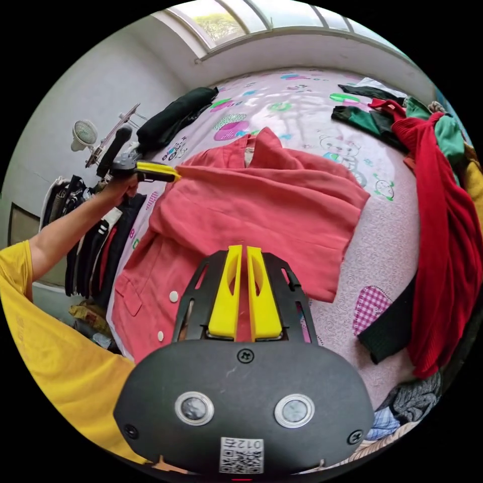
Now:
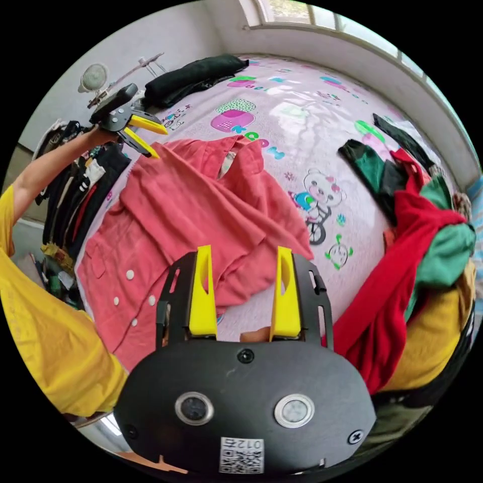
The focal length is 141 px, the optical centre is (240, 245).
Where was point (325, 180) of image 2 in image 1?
[336, 140]
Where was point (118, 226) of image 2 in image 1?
[149, 254]
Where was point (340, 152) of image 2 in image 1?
[333, 118]
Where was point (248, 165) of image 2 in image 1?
[271, 142]
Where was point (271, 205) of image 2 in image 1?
[307, 166]
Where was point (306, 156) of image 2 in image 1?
[310, 130]
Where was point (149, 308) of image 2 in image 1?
hidden
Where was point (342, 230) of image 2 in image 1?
[374, 169]
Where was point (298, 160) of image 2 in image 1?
[306, 135]
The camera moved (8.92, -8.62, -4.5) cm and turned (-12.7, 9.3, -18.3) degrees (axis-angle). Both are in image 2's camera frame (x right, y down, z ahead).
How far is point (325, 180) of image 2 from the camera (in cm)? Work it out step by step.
In image 1: (336, 140)
Lens distortion: too large to triangulate
Depth ≈ 29.1 cm
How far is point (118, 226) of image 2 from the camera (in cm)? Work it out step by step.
In image 1: (149, 254)
Lens distortion: too large to triangulate
Depth ≈ 36.5 cm
